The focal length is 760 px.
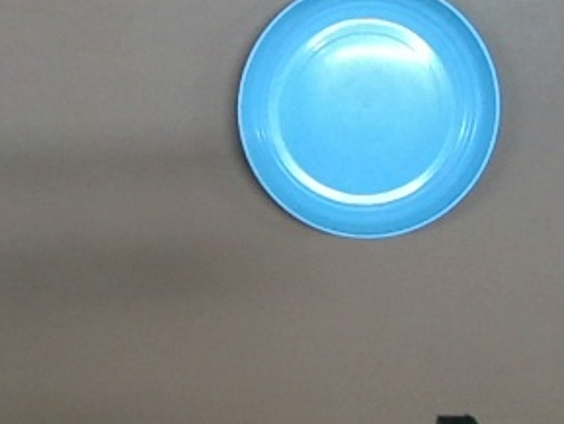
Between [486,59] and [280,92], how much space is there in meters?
0.158

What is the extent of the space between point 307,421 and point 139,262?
0.194m

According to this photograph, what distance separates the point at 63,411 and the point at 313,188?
286mm

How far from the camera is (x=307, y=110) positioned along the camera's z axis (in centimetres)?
58.8

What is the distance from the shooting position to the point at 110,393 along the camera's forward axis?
645 mm

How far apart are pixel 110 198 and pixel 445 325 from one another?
29.3 centimetres

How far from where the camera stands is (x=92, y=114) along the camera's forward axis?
1.946 ft

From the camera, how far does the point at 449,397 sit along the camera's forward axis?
0.646 meters

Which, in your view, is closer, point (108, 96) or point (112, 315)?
point (108, 96)

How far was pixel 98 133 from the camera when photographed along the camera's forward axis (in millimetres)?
597

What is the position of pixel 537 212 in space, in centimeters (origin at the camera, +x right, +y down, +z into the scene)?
(20.4, -0.1, 61.1)

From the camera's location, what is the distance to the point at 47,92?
0.589 metres

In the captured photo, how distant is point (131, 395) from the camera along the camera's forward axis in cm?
64.6

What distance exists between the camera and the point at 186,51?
583mm

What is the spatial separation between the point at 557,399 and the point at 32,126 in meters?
0.486

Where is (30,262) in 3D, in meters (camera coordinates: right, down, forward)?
(-0.207, 0.041, 0.620)

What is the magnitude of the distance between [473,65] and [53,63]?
1.071 ft

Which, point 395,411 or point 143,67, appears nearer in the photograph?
point 143,67

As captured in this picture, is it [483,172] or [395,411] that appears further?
[395,411]

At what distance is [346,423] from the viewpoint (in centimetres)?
65.1

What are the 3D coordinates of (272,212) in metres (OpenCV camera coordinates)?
(-0.008, -0.001, 0.610)
